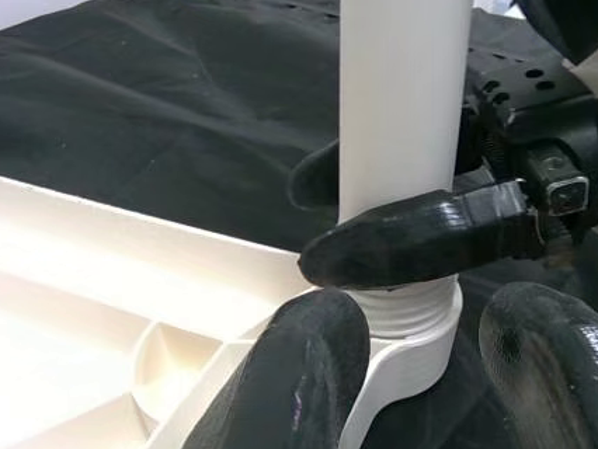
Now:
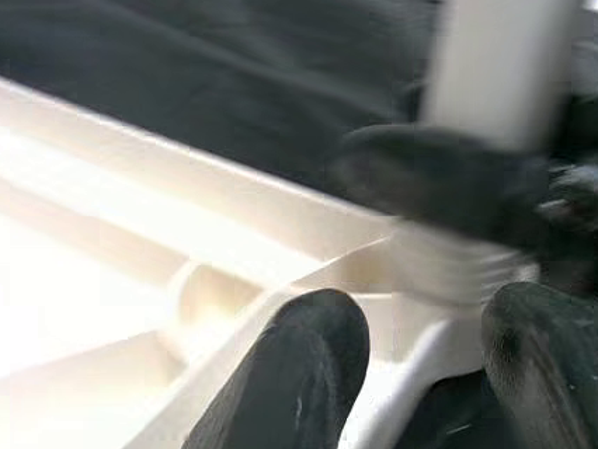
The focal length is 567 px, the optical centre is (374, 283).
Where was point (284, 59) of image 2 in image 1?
[241, 111]
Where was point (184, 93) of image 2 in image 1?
[145, 157]
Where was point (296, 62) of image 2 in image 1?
[254, 113]
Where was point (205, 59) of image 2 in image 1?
[164, 118]
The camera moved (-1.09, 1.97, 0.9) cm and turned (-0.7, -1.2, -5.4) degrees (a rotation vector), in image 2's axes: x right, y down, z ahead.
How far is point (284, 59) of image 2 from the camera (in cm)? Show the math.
Match in image 1: (241, 111)
Lens distortion: small
With the camera's turn undone = (241, 111) rotated by (0.7, 1.2, 5.4) degrees = (270, 93)
Parallax in y = 93 - 59 = 34 px
Pixels from centre = 93 - 283 = -190 px
Depth = (focal length × move down - pixels from centre × move ahead) / parallax = (567 × 1.97 - (-190) × 0.9) / 34 = (1116.99 - (-171)) / 34 = 1287.99 / 34 = 37.9 cm
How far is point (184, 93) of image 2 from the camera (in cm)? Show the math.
Match in image 1: (145, 157)
Lens distortion: small
With the camera's turn undone = (145, 157) rotated by (0.7, 1.2, 5.4) degrees = (171, 130)
Parallax in y = 130 - 93 = 37 px
Pixels from centre = 130 - 283 = -153 px
Depth = (focal length × move down - pixels from centre × move ahead) / parallax = (567 × 1.97 - (-153) × 0.9) / 37 = (1116.99 - (-137.7)) / 37 = 1254.69 / 37 = 33.9 cm
